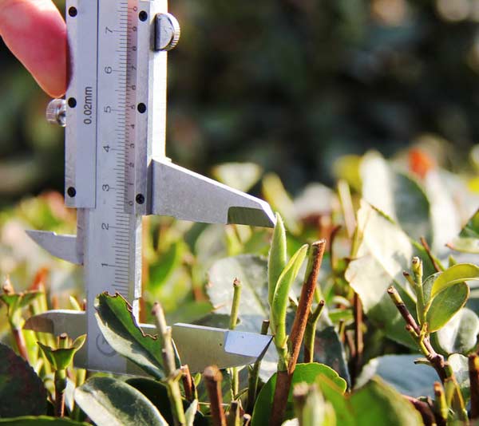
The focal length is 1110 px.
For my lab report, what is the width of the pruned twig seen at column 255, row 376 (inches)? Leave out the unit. 0.1
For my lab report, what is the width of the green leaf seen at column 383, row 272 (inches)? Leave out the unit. 0.9
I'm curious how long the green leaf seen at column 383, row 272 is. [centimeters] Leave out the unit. 3.9
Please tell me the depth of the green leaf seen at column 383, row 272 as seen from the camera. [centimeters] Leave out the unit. 31.0
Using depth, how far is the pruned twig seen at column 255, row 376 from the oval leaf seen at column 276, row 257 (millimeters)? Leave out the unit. 32
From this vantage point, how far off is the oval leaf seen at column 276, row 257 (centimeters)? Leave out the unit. 26.9
